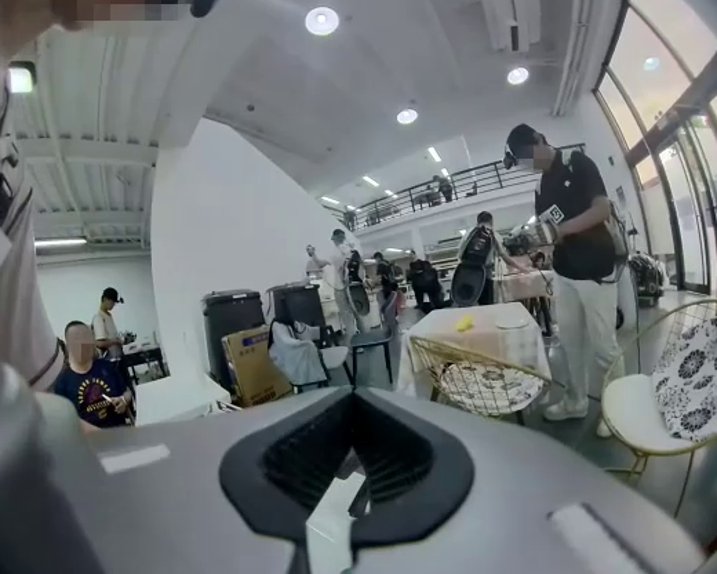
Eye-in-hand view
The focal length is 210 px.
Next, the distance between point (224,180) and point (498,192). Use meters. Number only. 5.76
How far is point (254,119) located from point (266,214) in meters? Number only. 3.92
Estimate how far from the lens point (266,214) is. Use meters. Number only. 2.78
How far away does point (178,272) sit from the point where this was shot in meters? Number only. 1.34
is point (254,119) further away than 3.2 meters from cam yes
